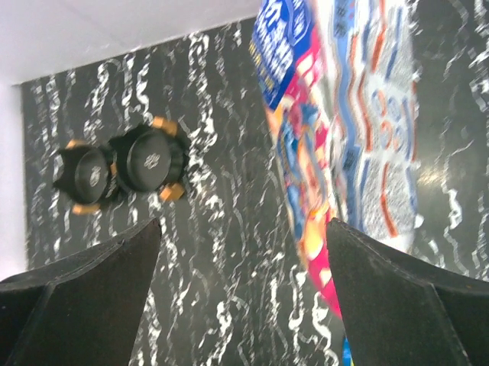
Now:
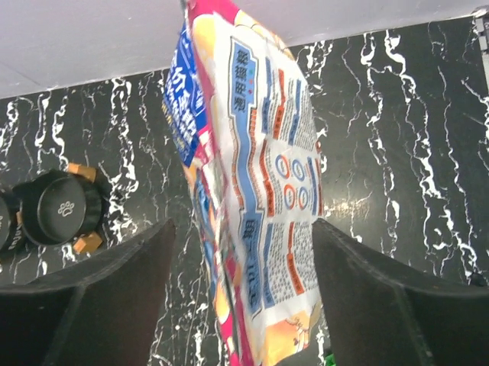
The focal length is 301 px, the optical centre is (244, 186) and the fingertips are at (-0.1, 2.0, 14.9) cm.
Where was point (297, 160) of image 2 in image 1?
[393, 98]
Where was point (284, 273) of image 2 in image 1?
[377, 214]
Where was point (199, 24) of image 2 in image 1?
out of view
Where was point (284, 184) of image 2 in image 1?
[381, 121]
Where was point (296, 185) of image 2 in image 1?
[392, 125]
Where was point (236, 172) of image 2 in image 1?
[338, 99]
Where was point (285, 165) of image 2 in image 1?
[381, 102]
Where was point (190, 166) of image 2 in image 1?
[276, 109]
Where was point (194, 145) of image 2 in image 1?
[286, 81]
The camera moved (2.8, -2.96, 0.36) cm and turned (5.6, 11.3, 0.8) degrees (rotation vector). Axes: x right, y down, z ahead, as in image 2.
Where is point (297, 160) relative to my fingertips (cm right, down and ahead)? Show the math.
Match in image 1: (393, 98)
Lens distortion: small
Corrected for the turn = (393, 98) rotated by (-5.6, -11.3, -0.8) degrees = (322, 133)
Shift in y = 133 - 160 = -27 px
Pixels from centre = 133 - 186 = -53 px
Depth = (focal length · move down - pixels from centre · move ahead) / shift = (301 · (-2.96) - (-53) · 0.36) / (-27) = (-890.96 - (-19.08)) / (-27) = -871.88 / (-27) = 32.3 cm
Right of the camera = (x - centre x) · depth / focal length = (297 - 244) · 32.3 / 301 = 5.7 cm
Down from the camera = (y - centre y) · depth / focal length = (160 - 186) · 32.3 / 301 = -2.8 cm
Offset = (right, down, depth) - fingertips = (5.7, -2.8, 32.3) - (-0.1, 2.0, 14.9) = (5.8, -4.8, 17.4) cm
If I closed now, would that point be between the fingertips? no
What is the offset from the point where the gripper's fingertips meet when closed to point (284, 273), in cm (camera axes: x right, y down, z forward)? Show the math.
Match in image 1: (377, 214)
Lens distortion: small
Corrected for the turn = (377, 214) rotated by (-5.6, -11.3, -0.8) degrees = (313, 240)
Shift in y = 240 - 273 = -33 px
Pixels from centre = 240 - 186 = 54 px
Depth = (focal length · move down - pixels from centre · move ahead) / shift = (301 · (-2.96) - 54 · 0.36) / (-33) = (-890.96 - 19.44) / (-33) = -910.4 / (-33) = 27.6 cm
Right of the camera = (x - centre x) · depth / focal length = (284 - 244) · 27.6 / 301 = 3.7 cm
Down from the camera = (y - centre y) · depth / focal length = (273 - 186) · 27.6 / 301 = 8.0 cm
Offset = (right, down, depth) - fingertips = (3.7, 8.0, 27.6) - (-0.1, 2.0, 14.9) = (3.8, 6.0, 12.7) cm
If I closed now, would that point be between the fingertips? no
